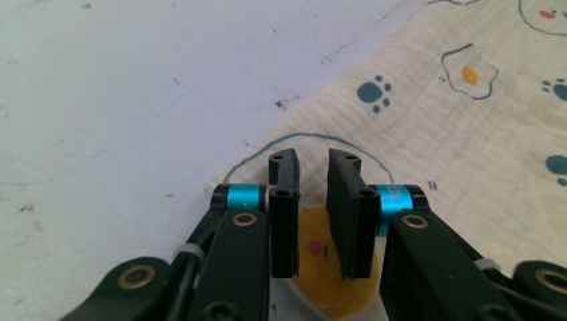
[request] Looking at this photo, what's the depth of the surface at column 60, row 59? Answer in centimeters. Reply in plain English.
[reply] Seen from the camera, the surface at column 60, row 59 lies at a depth of 16.4cm.
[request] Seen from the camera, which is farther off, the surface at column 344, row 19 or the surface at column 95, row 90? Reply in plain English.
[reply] Between the surface at column 344, row 19 and the surface at column 95, row 90, the greater distance from the camera belongs to the surface at column 344, row 19.
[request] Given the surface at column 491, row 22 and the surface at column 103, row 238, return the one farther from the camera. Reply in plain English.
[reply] In terms of distance to the camera, between the surface at column 491, row 22 and the surface at column 103, row 238 the larger belongs to the surface at column 491, row 22.
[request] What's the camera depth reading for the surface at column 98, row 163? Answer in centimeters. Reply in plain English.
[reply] The distance between the camera and the surface at column 98, row 163 comes out to 12.8cm.
